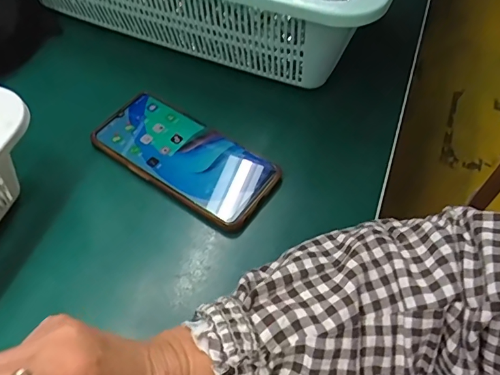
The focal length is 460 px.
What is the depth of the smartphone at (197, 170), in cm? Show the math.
Edges: (113, 114), (258, 206)
Real size across the line of sight: about 15.1 cm
Size in pixels = sqrt((258 - 113)^2 + (206 - 114)^2) = 172 px
Depth = focal length * real size / size in pixels = 460 * 15.1 / 172 = 40.4 cm
